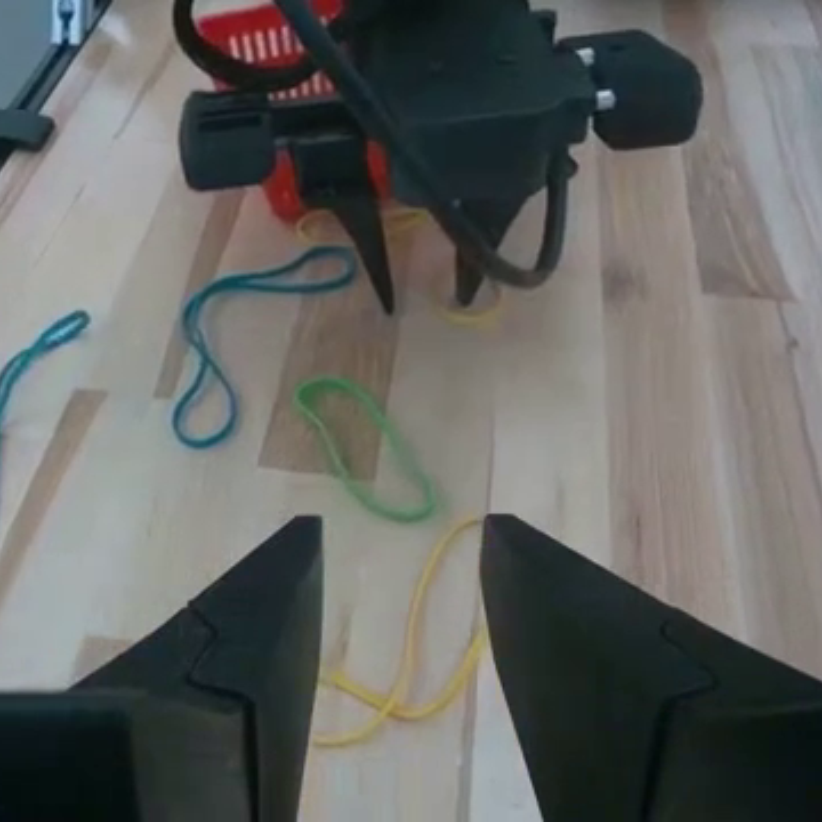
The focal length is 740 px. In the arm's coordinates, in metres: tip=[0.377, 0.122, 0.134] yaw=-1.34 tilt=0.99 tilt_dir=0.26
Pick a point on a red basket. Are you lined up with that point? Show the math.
Red basket: at (272, 46)
Where the gripper would land if lowered vertically: (387, 756)
Offset right in the image ≈ -0.048 m
Offset up in the image ≈ 0.340 m
Image right, in the arm's axes = (cos(yaw), sin(yaw)) = (cos(-1.34), sin(-1.34)) = (0.229, -0.973)
Image up, in the arm's axes = (-sin(yaw), cos(yaw)) = (0.973, 0.229)
Move = offset right × image right + offset up × image up = -0.048 × (0.229, -0.973) + 0.340 × (0.973, 0.229) = (0.320, 0.125) m
New position = tip + move = (0.377, 0.122) + (0.320, 0.125) = (0.697, 0.247) m
Distance to move = √(0.320² + 0.125²) = 0.344 m
Lined up (within 0.02 m)? 0.344 ≥ 0.02, so no
